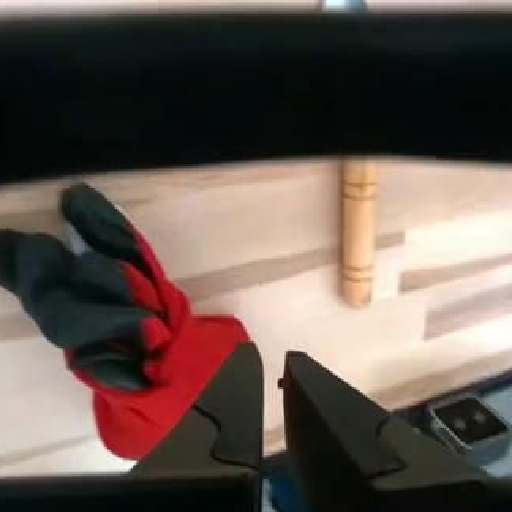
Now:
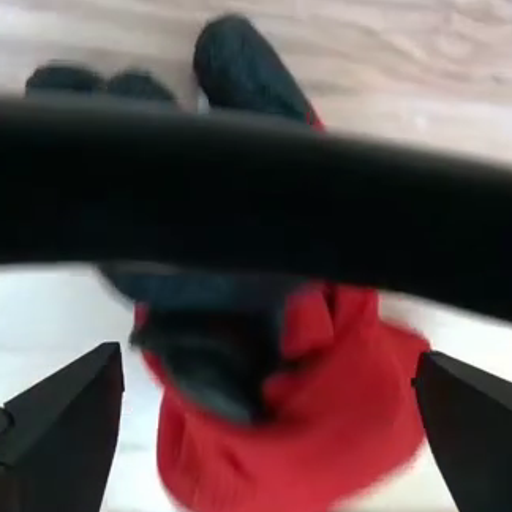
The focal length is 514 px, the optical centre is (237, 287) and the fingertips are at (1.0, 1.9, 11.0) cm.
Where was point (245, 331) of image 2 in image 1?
[127, 343]
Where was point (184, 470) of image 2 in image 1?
[116, 430]
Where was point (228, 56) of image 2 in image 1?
[81, 207]
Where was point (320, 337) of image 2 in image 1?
[163, 338]
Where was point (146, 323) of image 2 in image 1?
[72, 355]
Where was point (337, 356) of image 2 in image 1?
[176, 343]
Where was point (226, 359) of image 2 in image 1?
[121, 360]
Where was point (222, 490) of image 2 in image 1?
[139, 432]
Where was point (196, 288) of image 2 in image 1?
[94, 333]
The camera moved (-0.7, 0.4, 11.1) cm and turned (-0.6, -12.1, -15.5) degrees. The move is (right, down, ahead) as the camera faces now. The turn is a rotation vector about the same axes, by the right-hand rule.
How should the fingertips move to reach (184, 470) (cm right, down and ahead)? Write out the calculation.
Same point in image 1: (116, 430)
Lens distortion: small
Without the rotation = (116, 430) rotated by (0.6, 12.1, 15.5) degrees = (194, 398)
Disparity in y = 398 - 470 = -72 px
Pixels from centre = 398 - 287 = 111 px
Depth = (focal length * move down - pixels from centre * move ahead) / disparity = (514 * 0.4 - 111 * 11.1) / (-72) = (205.6 - 1232.1) / (-72) = -1026.5 / (-72) = 14.3 cm
Right of the camera = (x - centre x) * depth / focal length = (184 - 237) * 14.3 / 514 = -1.5 cm
Down from the camera = (y - centre y) * depth / focal length = (470 - 287) * 14.3 / 514 = 5.1 cm
Offset = (right, down, depth) - fingertips = (-1.5, 5.1, 14.3) - (1.0, 1.9, 11.0) = (-2.5, 3.2, 3.3) cm
Between the fingers? no
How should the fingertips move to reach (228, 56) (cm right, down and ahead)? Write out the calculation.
Same point in image 1: (81, 207)
Lens distortion: small
Without the rotation = (81, 207) rotated by (0.6, 12.1, 15.5) degrees = (219, 181)
Disparity in y = 181 - 56 = 125 px
Pixels from centre = 181 - 287 = -106 px
Depth = (focal length * move down - pixels from centre * move ahead) / disparity = (514 * 0.4 - (-106) * 11.1) / 125 = (205.6 - (-1176.6)) / 125 = 1382.2 / 125 = 11.1 cm
Right of the camera = (x - centre x) * depth / focal length = (228 - 237) * 11.1 / 514 = -0.2 cm
Down from the camera = (y - centre y) * depth / focal length = (56 - 287) * 11.1 / 514 = -5.0 cm
Offset = (right, down, depth) - fingertips = (-0.2, -5.0, 11.1) - (1.0, 1.9, 11.0) = (-1.2, -6.9, 0.1) cm
Between the fingers? no
